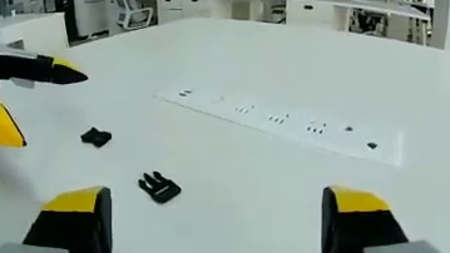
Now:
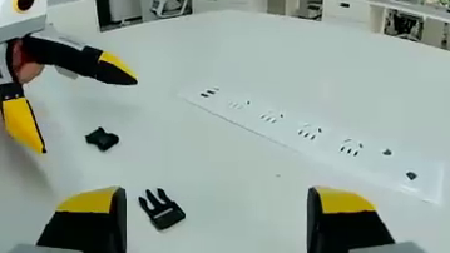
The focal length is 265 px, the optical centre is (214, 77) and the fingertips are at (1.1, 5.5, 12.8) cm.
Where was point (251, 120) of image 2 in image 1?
[226, 112]
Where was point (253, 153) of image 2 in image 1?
[232, 138]
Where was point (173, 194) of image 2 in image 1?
[168, 175]
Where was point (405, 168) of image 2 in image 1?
[366, 140]
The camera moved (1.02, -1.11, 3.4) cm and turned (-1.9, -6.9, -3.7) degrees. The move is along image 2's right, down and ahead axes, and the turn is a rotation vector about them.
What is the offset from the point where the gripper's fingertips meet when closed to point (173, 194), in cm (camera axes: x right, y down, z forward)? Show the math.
In image 1: (168, 175)
Lens distortion: too large to triangulate
Depth by eye ≈ 16.3 cm
Right of the camera ≈ -2.7 cm
Down from the camera ≈ 7.9 cm
Offset = (right, down, depth) − fingertips = (-2.7, 7.9, 16.3) − (1.1, 5.5, 12.8) = (-3.8, 2.4, 3.5) cm
If I closed now, would that point be between the fingertips? no
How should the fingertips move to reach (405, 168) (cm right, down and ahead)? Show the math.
In image 1: (366, 140)
Lens distortion: too large to triangulate
Depth by eye ≈ 16.4 cm
Right of the camera ≈ 15.5 cm
Down from the camera ≈ 7.4 cm
Offset = (right, down, depth) − fingertips = (15.5, 7.4, 16.4) − (1.1, 5.5, 12.8) = (14.4, 1.9, 3.6) cm
If I closed now, would that point be between the fingertips? no
